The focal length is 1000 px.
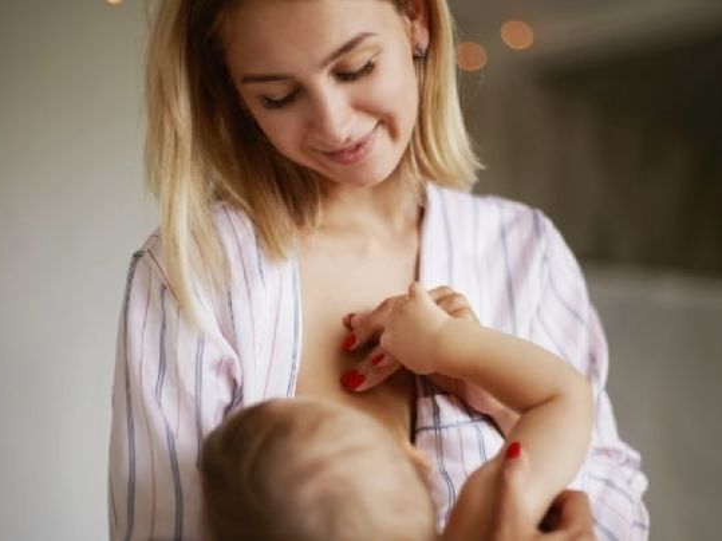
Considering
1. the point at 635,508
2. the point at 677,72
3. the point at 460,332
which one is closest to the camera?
the point at 460,332

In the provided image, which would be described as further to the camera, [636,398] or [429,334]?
[636,398]

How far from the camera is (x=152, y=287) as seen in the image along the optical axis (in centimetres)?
87

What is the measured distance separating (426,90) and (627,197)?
1.44m

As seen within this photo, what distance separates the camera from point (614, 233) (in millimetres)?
2355

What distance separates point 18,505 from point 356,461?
43cm

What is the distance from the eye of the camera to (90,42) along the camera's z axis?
1.02 meters

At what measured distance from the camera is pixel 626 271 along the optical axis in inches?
89.2

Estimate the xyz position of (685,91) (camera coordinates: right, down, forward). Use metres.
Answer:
(0.70, -0.38, 2.11)

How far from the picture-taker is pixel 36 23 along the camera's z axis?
0.95 meters

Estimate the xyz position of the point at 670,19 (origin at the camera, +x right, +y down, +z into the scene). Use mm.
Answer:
(615, -499, 1955)

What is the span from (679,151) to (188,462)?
5.53 feet

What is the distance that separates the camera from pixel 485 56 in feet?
7.51

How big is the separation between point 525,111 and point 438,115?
137 centimetres

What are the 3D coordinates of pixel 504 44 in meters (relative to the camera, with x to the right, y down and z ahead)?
(0.33, -0.52, 2.27)

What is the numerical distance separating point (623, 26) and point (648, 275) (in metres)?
0.55

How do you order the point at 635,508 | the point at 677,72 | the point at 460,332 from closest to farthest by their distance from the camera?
the point at 460,332 < the point at 635,508 < the point at 677,72

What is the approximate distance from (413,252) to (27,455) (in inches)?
16.7

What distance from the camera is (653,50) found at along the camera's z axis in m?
2.06

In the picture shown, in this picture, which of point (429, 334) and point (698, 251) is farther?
point (698, 251)

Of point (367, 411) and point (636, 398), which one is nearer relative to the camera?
point (367, 411)

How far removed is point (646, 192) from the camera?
2315mm

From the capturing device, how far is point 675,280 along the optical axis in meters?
2.14
